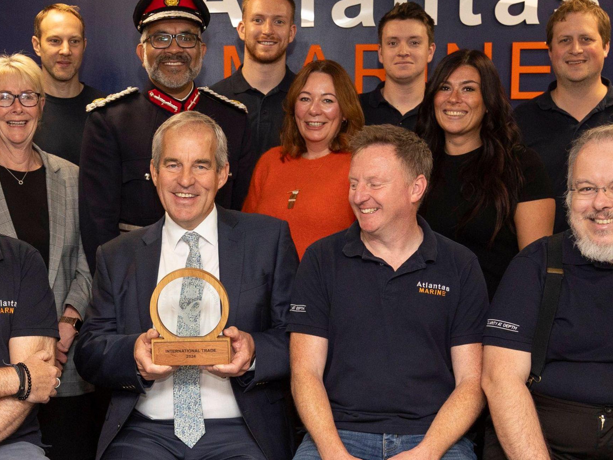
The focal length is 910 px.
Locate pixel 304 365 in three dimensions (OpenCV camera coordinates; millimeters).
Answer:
(-10, 407, 2748)

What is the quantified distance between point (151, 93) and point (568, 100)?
1779 millimetres

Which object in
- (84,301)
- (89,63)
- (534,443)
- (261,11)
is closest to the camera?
(534,443)

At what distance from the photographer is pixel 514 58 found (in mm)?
4935

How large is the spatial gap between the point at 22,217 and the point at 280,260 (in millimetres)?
979

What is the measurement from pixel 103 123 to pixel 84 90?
3.23 ft

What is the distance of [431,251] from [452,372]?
0.37 meters

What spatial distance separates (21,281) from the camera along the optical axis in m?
2.68

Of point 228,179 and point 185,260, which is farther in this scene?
point 228,179

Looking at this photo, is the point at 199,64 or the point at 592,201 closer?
the point at 592,201

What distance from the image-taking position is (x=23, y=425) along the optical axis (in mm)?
2677

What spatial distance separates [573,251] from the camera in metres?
2.79

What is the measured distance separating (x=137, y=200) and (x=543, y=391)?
1590mm

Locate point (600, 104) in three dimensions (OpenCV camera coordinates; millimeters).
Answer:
(1208, -520, 4034)

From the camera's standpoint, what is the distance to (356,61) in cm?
493

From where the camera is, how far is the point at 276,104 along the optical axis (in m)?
3.98

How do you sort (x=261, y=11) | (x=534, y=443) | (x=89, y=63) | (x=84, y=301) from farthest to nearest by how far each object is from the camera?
1. (x=89, y=63)
2. (x=261, y=11)
3. (x=84, y=301)
4. (x=534, y=443)

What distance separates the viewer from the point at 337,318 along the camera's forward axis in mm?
2783

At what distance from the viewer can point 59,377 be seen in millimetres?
2915

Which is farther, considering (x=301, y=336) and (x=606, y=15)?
(x=606, y=15)

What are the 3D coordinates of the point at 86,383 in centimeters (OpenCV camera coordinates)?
(-79, 55, 320)

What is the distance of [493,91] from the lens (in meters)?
3.25

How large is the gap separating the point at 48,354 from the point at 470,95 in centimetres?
166
